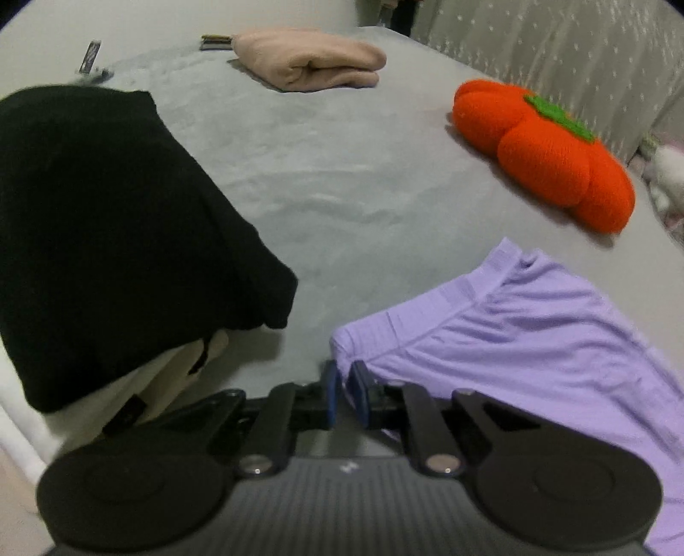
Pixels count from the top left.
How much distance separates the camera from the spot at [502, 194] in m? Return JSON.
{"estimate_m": 0.362}
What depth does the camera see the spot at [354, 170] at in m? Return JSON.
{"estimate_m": 0.317}
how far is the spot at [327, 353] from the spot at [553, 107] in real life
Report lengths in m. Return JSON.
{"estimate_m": 0.587}
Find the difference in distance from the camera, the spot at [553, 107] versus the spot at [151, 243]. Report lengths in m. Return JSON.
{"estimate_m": 0.309}
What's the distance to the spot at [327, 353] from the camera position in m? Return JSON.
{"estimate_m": 0.193}
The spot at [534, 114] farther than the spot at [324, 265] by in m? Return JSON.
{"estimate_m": 0.141}
